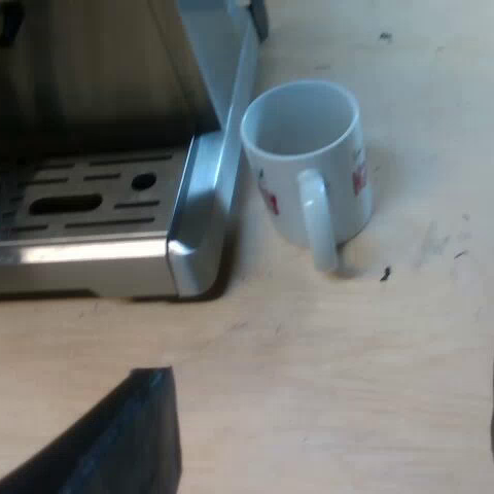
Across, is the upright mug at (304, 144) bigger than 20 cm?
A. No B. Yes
A
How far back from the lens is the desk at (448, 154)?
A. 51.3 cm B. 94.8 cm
A
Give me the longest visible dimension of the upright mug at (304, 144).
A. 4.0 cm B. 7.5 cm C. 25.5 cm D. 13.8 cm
D
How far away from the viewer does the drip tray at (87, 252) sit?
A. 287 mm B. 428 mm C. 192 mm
B
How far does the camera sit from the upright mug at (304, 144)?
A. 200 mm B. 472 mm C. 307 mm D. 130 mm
B
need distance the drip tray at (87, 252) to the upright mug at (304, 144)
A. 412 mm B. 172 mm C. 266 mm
B
